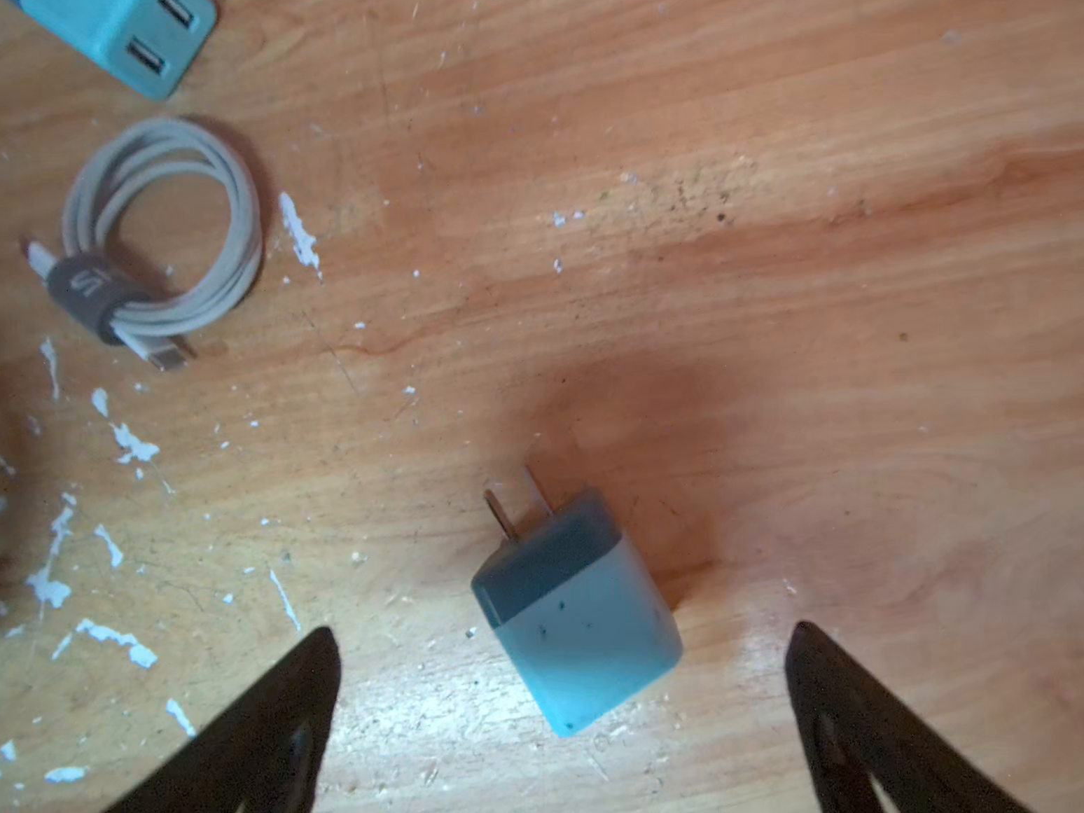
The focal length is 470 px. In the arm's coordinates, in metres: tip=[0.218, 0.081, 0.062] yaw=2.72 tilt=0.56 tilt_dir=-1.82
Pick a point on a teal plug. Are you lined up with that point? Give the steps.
Teal plug: at (564, 589)
Going straight down, the gripper lands at: (579, 604)
Offset right in the image ≈ -0.005 m
Offset up in the image ≈ 0.003 m
Image right, in the arm's axes = (cos(yaw), sin(yaw)) = (cos(2.72), sin(2.72)) = (-0.912, 0.409)
Image up, in the arm's axes = (-sin(yaw), cos(yaw)) = (-0.409, -0.912)
Move = offset right * image right + offset up * image up = -0.005 * (-0.912, 0.409) + 0.003 * (-0.409, -0.912) = (0.003, -0.005) m
Target = tip + move = (0.218, 0.081) + (0.003, -0.005) = (0.221, 0.076) m
Length of the move = sqrt(0.003^2 + (-0.005)^2) = 0.006 m
Lined up (within 0.02 m)? 0.006 < 0.02, so yes
